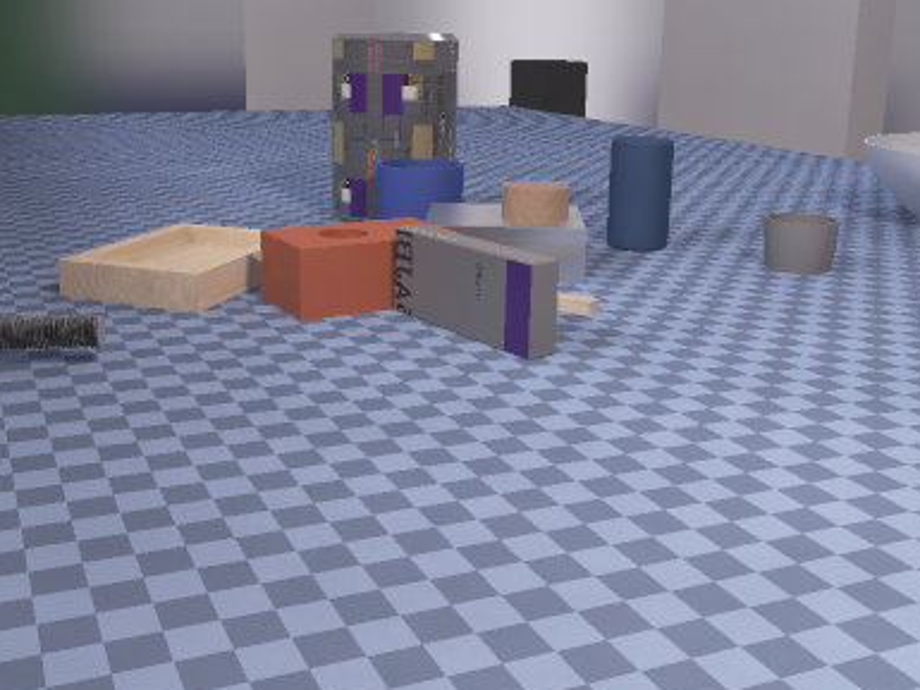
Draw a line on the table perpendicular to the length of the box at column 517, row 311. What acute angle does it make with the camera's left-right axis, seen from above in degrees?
Approximately 39 deg
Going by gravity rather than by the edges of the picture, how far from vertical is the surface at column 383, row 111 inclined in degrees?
Approximately 0 deg
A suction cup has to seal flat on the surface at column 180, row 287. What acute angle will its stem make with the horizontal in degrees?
Approximately 0 deg
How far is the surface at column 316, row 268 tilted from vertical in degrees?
Approximately 0 deg
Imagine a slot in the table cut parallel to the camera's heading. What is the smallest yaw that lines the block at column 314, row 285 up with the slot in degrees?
Approximately 59 deg
